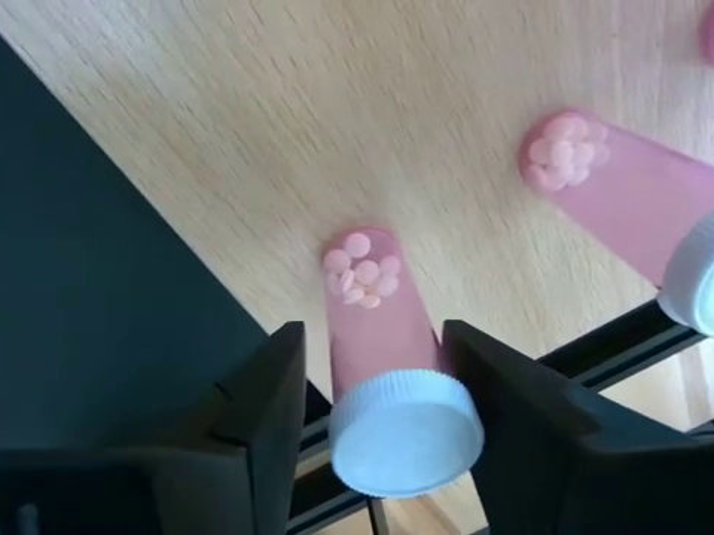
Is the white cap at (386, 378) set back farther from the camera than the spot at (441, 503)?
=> no
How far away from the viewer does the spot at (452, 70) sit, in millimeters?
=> 113 mm
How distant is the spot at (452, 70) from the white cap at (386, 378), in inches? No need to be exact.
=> 3 in
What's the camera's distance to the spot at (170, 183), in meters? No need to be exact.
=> 0.11 m
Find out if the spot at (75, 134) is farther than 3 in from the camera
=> yes
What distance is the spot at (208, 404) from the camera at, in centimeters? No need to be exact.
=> 7 cm
